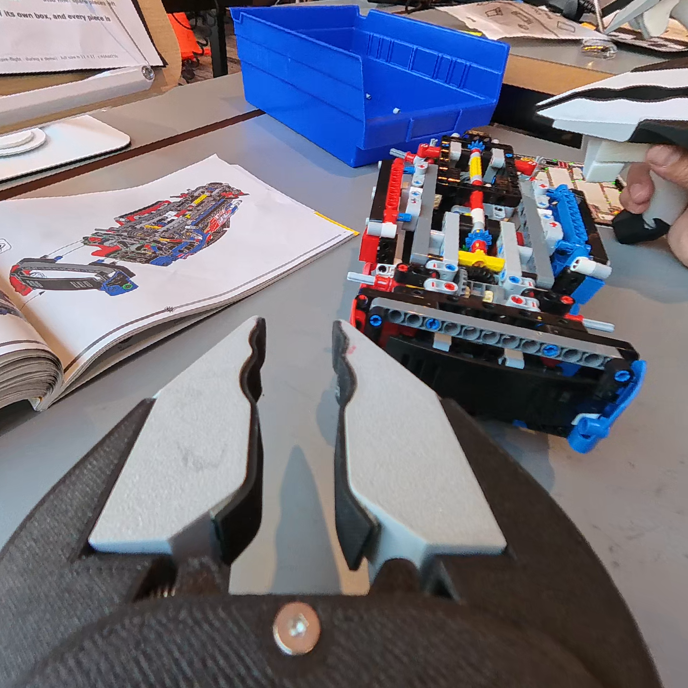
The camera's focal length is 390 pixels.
If you measured straight from the spot at pixel 42,40 to the spot at pixel 536,358 with a ruler, what would you get (cm)?
43.9 centimetres.
If you measured straight from the spot at pixel 312,533 to the spot at pixel 101,205 with a ruler, what would you get (cm)?
31.4 centimetres.
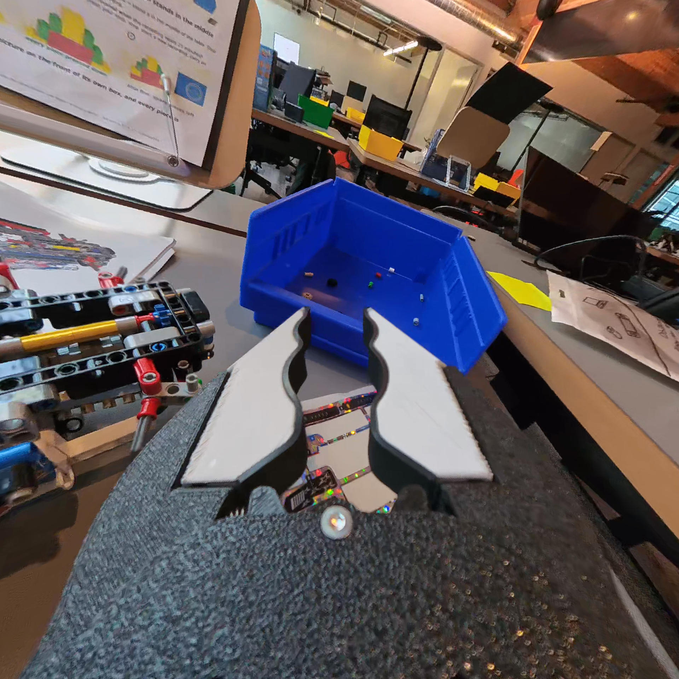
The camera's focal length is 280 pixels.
If you measured straight from the spot at pixel 671,6 to the spot at pixel 502,110 with a ruler, what would you get (cm)?
412.5 centimetres.
If you measured straight from the spot at pixel 662,665 to the spot at pixel 281,268 with a ruler, what would you get (cm)?
39.3 centimetres.
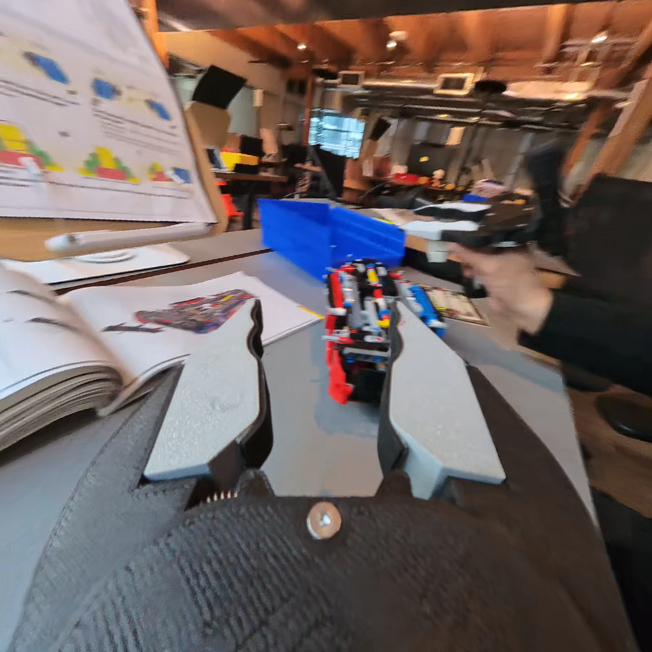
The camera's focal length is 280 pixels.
If you measured straight from the spot at pixel 599,193 to the spot at pixel 358,373 with a ruler, what would you get (cm)?
146.8 centimetres.
If you measured straight from the spot at pixel 586,405 to the spot at pixel 543,194 with a ruler, what would you get (cm)?
167.1 centimetres.
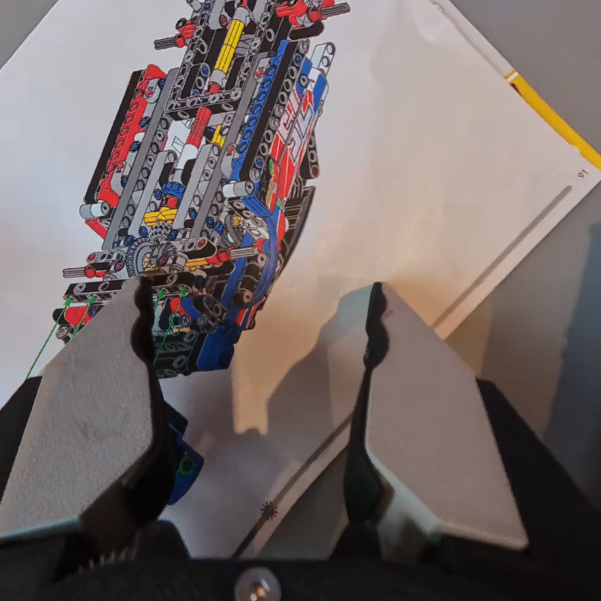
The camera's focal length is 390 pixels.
If you measured straight from the spot at pixel 41,488 to the spot at pixel 220,149 with a ruler, what would you get (cm)?
12.6 centimetres.
If you measured straight from the spot at pixel 243,524 to the spot at pixel 59,30 with a ruler, what would you get (cm)?
19.9 centimetres.
